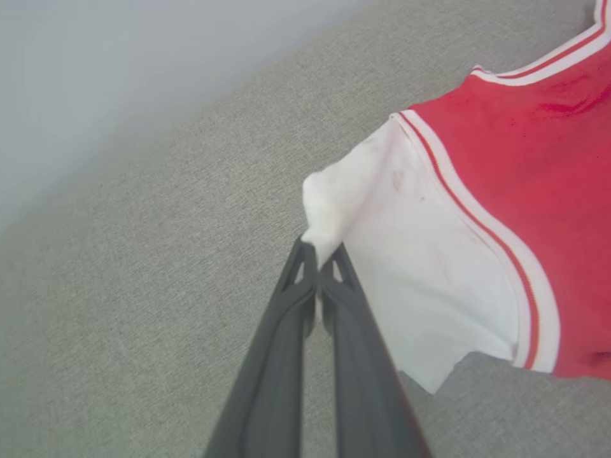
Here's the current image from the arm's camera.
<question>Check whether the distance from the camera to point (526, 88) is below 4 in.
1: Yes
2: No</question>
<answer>2: No</answer>
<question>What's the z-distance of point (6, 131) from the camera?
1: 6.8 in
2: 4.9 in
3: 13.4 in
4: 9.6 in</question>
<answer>3: 13.4 in</answer>
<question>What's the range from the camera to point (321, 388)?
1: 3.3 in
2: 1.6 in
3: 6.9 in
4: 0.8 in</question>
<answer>3: 6.9 in</answer>
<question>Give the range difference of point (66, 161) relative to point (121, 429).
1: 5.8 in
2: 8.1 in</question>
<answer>2: 8.1 in</answer>
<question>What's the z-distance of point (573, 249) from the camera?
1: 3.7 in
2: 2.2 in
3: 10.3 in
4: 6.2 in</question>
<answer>4: 6.2 in</answer>
